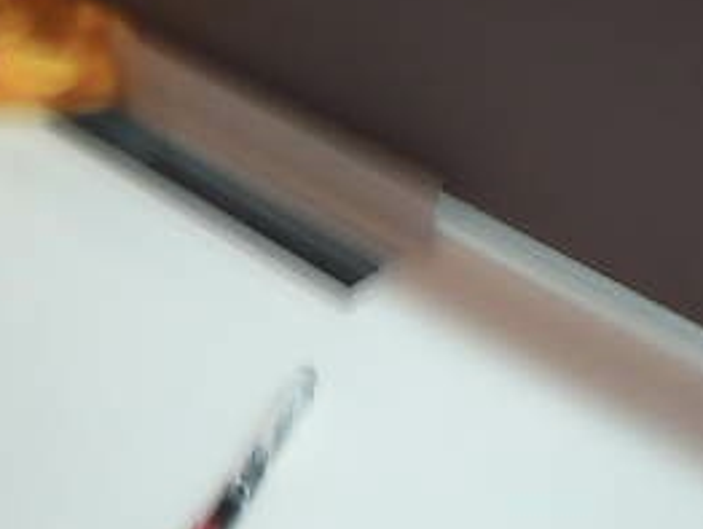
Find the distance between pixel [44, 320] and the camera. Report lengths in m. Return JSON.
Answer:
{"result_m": 0.836}
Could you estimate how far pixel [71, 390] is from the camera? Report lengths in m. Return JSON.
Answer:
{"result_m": 0.785}
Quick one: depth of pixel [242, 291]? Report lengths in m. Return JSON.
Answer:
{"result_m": 0.891}
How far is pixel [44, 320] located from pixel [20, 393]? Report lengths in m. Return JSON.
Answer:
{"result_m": 0.073}
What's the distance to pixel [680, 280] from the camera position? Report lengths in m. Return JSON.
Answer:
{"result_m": 0.840}
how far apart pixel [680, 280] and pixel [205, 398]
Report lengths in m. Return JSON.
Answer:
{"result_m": 0.334}
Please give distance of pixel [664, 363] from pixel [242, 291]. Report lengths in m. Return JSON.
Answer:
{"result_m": 0.309}
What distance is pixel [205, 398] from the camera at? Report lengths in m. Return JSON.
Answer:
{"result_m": 0.792}
